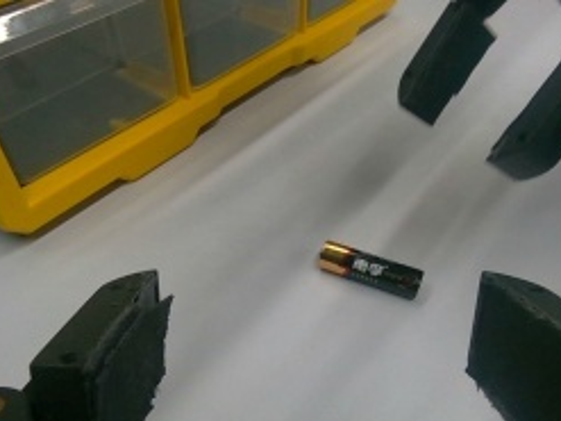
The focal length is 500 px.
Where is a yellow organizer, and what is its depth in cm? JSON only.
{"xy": [53, 94], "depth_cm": 23.8}
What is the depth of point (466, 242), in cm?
26.3
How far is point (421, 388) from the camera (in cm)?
20.8
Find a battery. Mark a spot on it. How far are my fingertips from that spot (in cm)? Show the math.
Where the fingertips would meet: at (316, 306), depth ≈ 11.4 cm
Battery: at (353, 265), depth ≈ 23.8 cm
Forward = object depth - fingertip depth = 23.8 - 11.4 = 12.4 cm
Right of the fingertips ≈ 2.8 cm
Down from the fingertips ≈ -1.1 cm
Distance = √(forward² + right² + down²) = √(12.4² + 2.8² + (-1.1)²) = 12.8 cm
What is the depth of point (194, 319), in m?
0.232
